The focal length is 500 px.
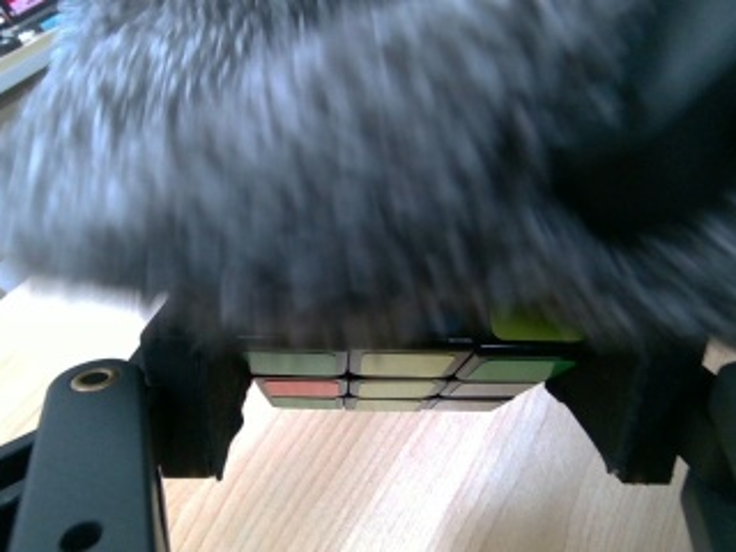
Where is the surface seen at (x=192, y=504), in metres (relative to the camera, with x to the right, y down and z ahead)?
(-0.079, 0.103, 0.220)

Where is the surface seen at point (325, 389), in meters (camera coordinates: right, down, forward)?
(-0.008, 0.022, 0.098)

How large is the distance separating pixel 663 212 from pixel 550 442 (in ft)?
0.490

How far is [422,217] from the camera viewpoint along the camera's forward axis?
0.051m

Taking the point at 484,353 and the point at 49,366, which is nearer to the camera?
the point at 484,353

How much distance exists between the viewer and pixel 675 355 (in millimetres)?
67

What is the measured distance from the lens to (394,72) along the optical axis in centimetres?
5.8

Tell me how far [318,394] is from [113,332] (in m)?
0.289

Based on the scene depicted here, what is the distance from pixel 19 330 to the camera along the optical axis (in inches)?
15.08

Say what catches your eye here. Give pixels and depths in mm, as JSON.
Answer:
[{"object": "puzzle cube", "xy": [410, 373], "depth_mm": 90}, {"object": "cloth", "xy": [341, 173], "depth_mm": 51}]

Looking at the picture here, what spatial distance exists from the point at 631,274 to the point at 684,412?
0.084ft

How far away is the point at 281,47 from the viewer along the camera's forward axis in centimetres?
6.3

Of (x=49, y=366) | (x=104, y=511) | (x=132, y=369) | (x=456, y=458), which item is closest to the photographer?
(x=104, y=511)

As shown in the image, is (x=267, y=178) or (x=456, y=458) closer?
(x=267, y=178)

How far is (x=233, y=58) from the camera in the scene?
6.4 cm

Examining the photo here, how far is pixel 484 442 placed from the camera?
0.651 feet

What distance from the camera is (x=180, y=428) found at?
0.072 metres

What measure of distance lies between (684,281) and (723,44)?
0.026 m
